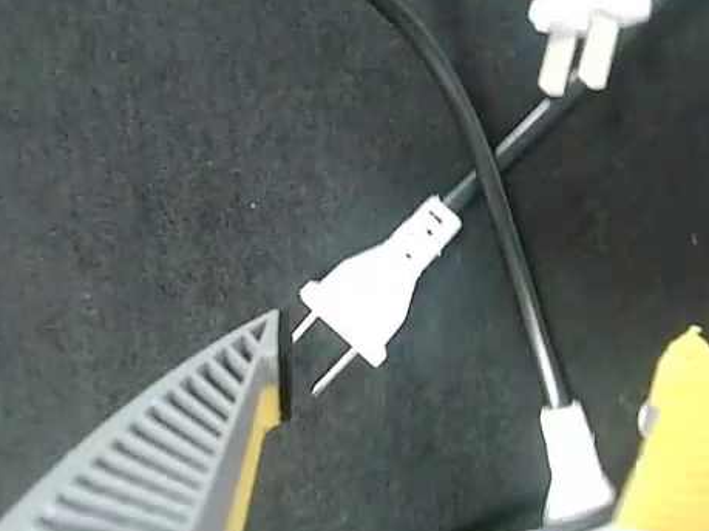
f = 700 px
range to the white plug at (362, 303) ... 15.7 centimeters
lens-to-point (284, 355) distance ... 12.1 centimeters
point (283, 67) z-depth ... 16.0 centimeters
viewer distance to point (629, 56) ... 15.8 centimeters
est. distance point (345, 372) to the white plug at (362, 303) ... 2.4 centimeters
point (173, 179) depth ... 16.6 centimeters
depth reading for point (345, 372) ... 17.3 centimeters
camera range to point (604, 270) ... 16.7 centimeters
